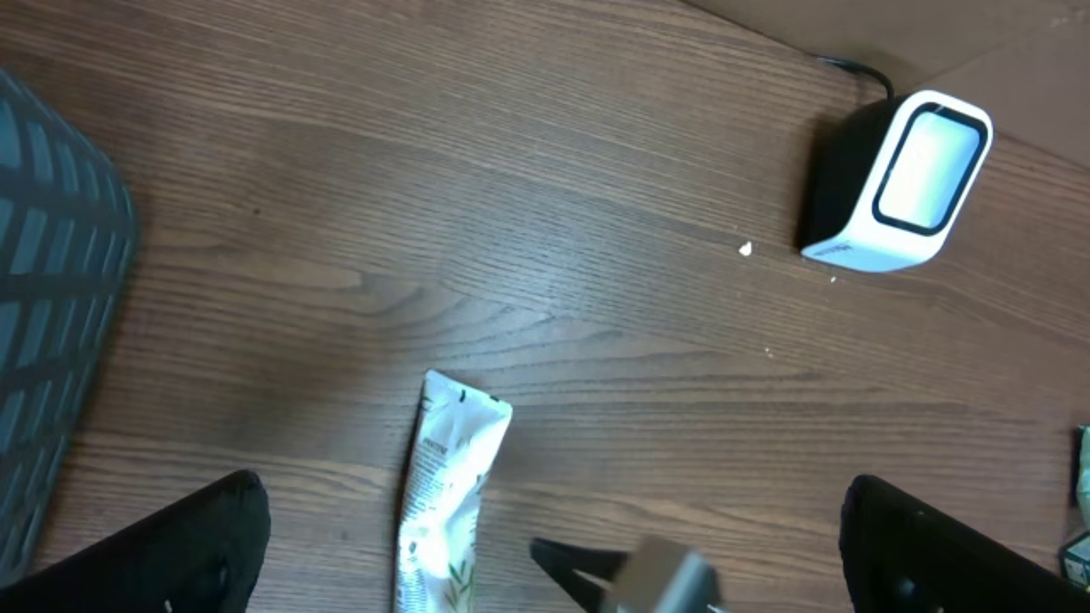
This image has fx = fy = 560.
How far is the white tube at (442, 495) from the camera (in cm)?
34.3
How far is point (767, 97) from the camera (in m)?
0.441
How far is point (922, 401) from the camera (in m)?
0.495
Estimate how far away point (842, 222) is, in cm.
40.3
